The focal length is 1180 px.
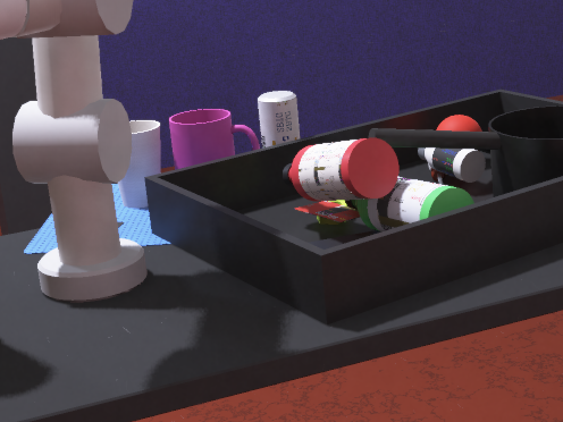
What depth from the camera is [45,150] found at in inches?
50.50

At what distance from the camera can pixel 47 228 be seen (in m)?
1.58

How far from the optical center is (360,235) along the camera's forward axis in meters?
1.41

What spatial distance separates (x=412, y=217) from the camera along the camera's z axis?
130.5 cm

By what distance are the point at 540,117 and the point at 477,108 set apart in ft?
0.64

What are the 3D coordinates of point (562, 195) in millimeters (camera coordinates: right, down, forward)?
(320, -17, 1338)

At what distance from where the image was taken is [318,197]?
4.598 feet

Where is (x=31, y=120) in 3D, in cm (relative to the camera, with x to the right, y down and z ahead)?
(-27.1, -9.8, 129.2)

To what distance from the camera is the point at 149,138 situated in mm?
1601

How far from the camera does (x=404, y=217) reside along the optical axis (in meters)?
1.32

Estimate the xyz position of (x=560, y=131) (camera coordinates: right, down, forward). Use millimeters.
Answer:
(373, -107, 1573)

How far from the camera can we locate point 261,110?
160.9 centimetres

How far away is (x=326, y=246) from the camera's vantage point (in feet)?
4.54
